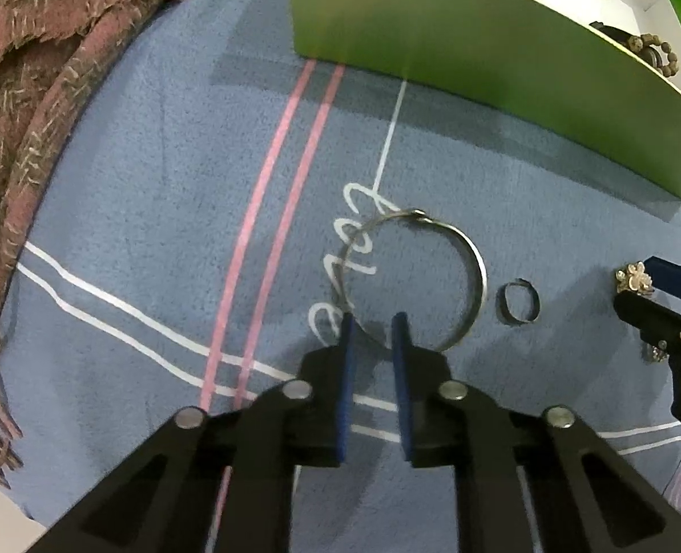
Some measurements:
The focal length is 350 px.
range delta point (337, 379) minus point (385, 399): -4.8 cm.
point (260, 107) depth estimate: 13.7 cm.
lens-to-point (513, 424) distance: 7.1 cm.
